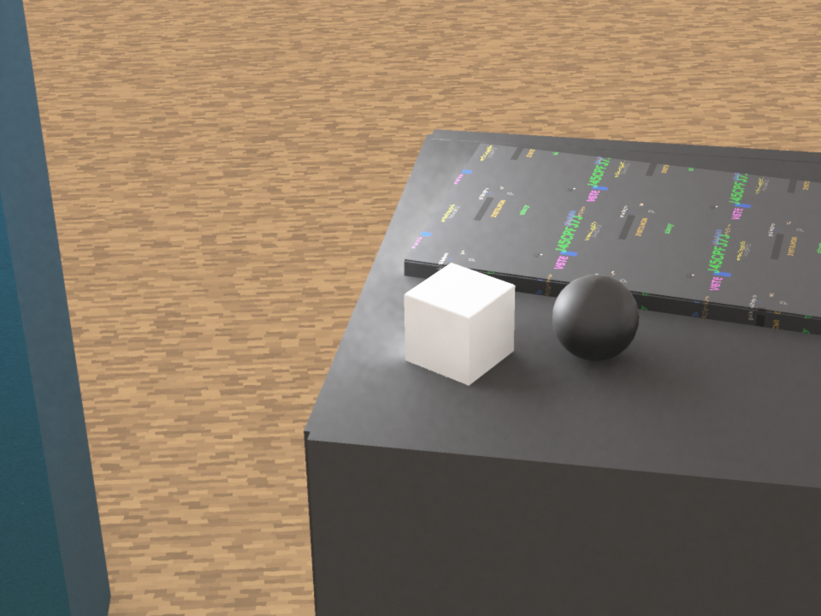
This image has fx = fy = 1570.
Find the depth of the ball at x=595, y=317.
About 75.9 cm from the camera.
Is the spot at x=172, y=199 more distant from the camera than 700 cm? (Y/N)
N
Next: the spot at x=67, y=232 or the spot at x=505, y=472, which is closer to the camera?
The spot at x=505, y=472, I think.
